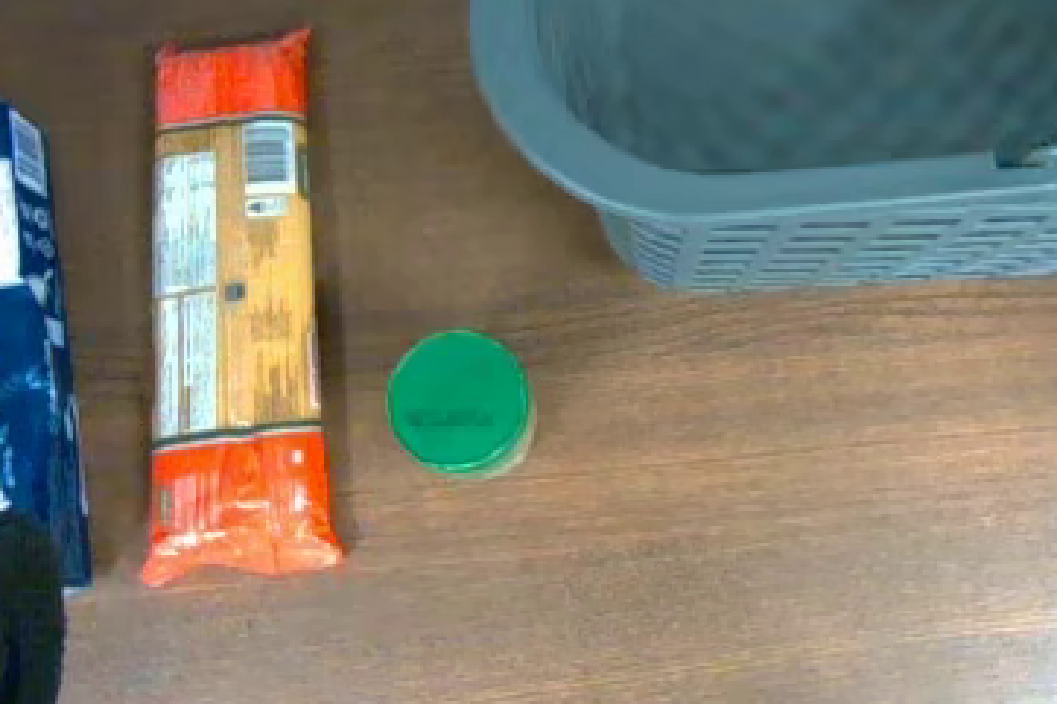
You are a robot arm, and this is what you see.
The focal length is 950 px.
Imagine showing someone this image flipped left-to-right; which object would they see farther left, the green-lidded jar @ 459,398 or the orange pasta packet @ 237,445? The green-lidded jar.
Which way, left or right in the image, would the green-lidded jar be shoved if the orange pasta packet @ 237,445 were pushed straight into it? Right.
